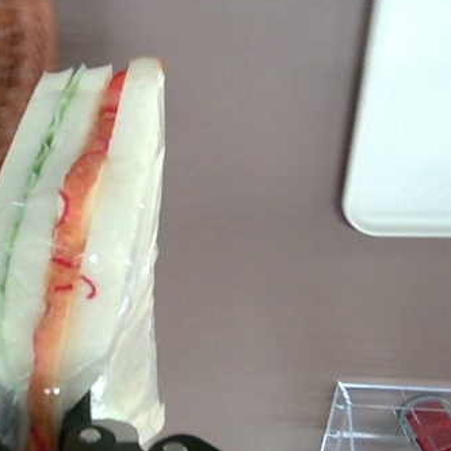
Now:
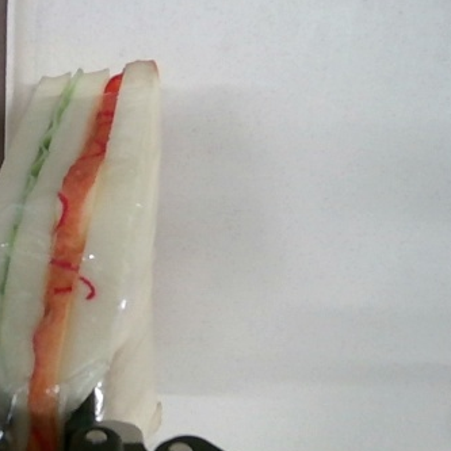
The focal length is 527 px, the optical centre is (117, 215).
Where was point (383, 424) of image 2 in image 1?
out of view
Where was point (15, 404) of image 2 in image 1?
moved
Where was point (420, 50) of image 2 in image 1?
out of view
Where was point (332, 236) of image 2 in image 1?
out of view
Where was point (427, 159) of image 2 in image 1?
out of view
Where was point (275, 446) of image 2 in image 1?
out of view
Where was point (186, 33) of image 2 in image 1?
out of view
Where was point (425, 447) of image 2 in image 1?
out of view
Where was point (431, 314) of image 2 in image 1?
out of view
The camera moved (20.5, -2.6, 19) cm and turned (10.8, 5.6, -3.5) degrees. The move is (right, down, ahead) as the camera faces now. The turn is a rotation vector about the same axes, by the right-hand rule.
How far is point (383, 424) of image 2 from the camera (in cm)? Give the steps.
In image 1: out of view, so can't triangulate
Depth ~ 27.3 cm
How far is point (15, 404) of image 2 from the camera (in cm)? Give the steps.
In image 1: it moved, so can't triangulate
Depth ~ 12.3 cm
